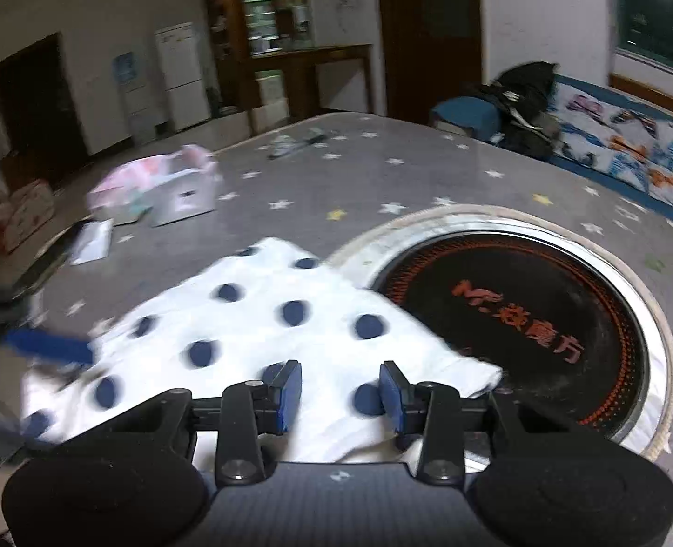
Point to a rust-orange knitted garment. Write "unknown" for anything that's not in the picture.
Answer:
unknown
Let me know the depth of the point at (186, 205). Use millimetres. Tell me briefly.
Answer:
That's 397 millimetres.
In this picture, how far from the camera is the point at (256, 270) in millimetres? Tell me briefly.
Answer:
I'd say 249 millimetres.
Give a pixel on any garment, and its distance along the optical axis in millimetres. Write "unknown" for anything that's not in the picture.
Answer:
(247, 335), 199 millimetres
